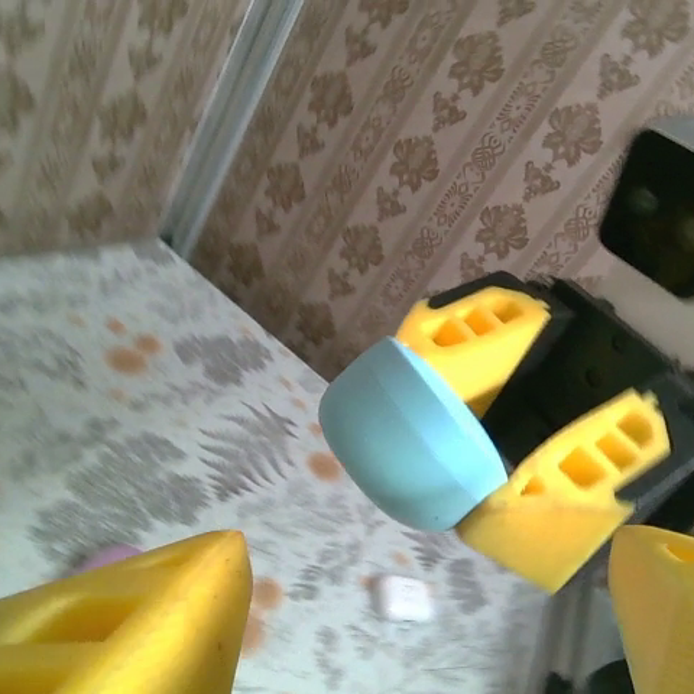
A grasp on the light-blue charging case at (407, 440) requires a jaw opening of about 3 cm.
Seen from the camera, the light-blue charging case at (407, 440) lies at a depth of 11 cm.
